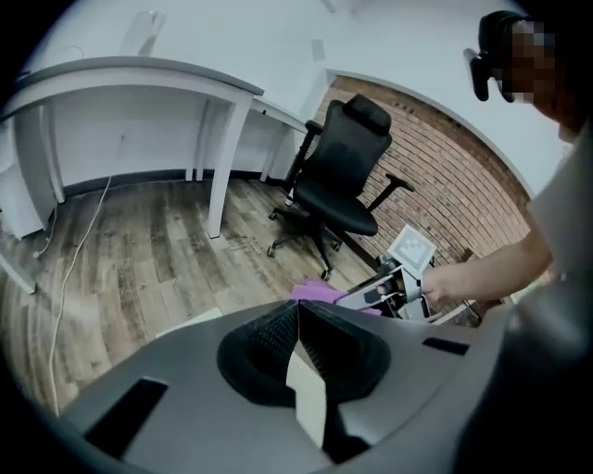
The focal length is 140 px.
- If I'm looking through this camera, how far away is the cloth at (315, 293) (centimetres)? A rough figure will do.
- Roughly 25 centimetres from the viewpoint.
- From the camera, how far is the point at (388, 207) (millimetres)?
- The camera is 1040 millimetres from the point at (388, 207).
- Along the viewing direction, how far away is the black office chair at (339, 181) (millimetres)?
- Estimated at 932 millimetres.
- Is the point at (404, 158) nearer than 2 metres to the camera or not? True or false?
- true
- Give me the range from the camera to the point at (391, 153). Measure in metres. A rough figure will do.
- Depth: 0.92 metres.
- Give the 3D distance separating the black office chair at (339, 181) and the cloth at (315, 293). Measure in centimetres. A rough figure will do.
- Straight line: 87 centimetres.
